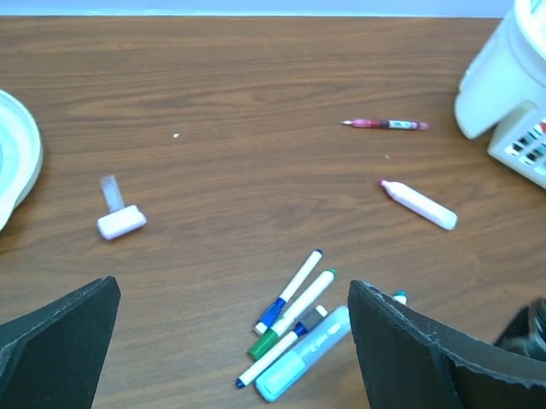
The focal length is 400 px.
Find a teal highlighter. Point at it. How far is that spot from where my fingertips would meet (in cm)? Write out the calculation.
Where the fingertips would meet: pixel (231, 290), depth ≈ 14.8 cm
Teal highlighter: pixel (293, 364), depth ≈ 35.5 cm
Ahead = object depth − fingertip depth = 35.5 − 14.8 = 20.7 cm
Right of the fingertips ≈ 4.4 cm
Down from the fingertips ≈ 10.1 cm
Distance = √(ahead² + right² + down²) = √(20.7² + 4.4² + 10.1²) = 23.4 cm
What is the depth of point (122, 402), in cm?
33.0
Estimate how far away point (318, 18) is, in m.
0.61
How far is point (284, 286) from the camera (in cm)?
40.5
